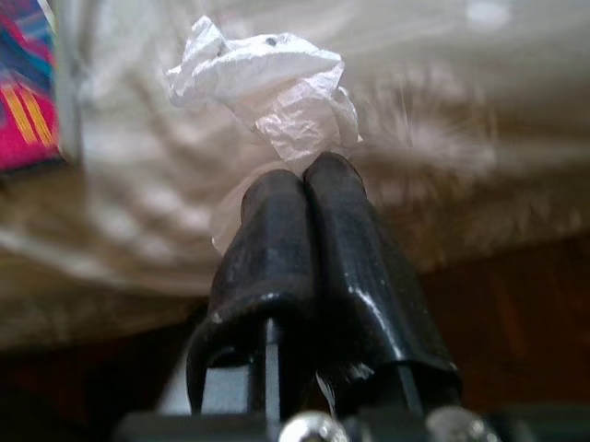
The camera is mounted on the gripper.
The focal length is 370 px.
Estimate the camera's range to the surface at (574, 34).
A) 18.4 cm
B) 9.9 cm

A) 18.4 cm

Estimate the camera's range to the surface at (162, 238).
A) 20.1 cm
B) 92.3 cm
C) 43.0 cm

A) 20.1 cm

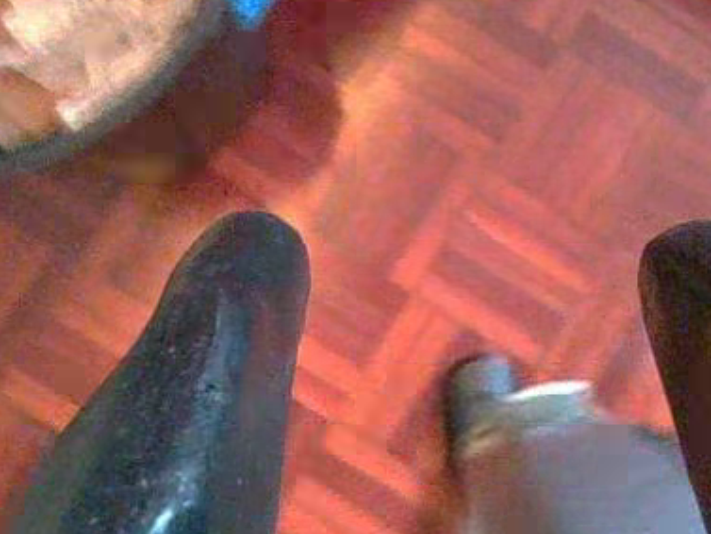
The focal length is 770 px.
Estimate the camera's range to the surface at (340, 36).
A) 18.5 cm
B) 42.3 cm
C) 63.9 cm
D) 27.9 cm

C) 63.9 cm

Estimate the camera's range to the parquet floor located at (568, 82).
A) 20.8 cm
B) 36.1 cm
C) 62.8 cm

C) 62.8 cm

